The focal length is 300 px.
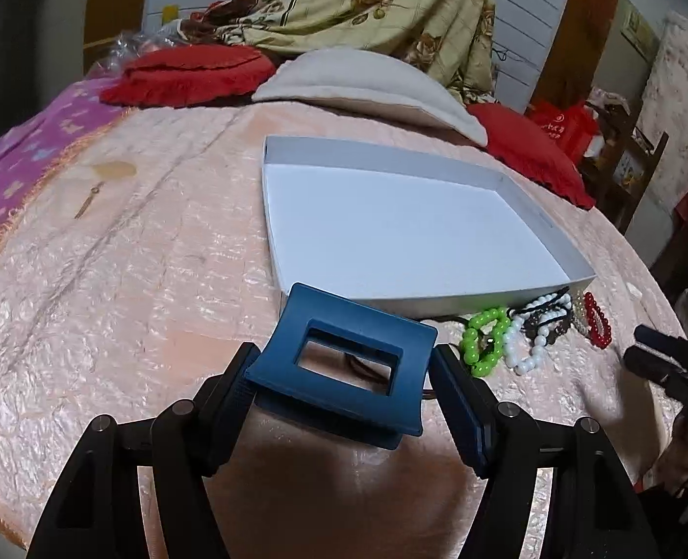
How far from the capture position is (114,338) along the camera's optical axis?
0.13 metres

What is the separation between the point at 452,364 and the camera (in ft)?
0.33

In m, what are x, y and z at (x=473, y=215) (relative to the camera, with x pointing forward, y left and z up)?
(0.319, -0.149, 0.073)

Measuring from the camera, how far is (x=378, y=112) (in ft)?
1.56

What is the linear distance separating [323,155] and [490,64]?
1.07 metres

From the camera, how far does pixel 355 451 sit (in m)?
0.13

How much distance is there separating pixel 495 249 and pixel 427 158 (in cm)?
14.3

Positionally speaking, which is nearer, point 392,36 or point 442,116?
point 442,116

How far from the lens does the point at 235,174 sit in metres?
0.26

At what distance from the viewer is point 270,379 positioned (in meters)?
0.10

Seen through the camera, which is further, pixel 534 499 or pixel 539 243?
pixel 539 243

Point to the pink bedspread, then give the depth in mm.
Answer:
(128, 299), 147 mm

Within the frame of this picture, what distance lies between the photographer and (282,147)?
0.941ft

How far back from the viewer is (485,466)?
0.06 metres

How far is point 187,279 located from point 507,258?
11.28 inches

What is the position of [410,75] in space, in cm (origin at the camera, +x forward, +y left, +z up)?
(46.5, -12.4, 38.2)

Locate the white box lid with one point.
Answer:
(388, 231)

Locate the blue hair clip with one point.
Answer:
(348, 363)

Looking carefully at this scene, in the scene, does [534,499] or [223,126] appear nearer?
[534,499]

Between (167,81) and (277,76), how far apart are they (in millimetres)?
193
